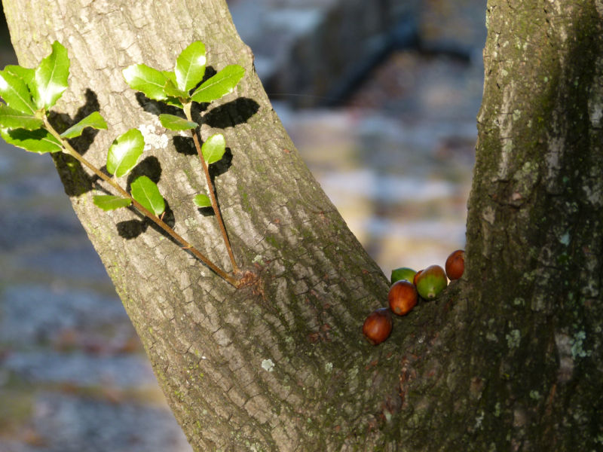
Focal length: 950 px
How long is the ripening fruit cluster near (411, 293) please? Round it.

7cm

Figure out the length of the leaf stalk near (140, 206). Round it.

13cm

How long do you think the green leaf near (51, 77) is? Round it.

3cm

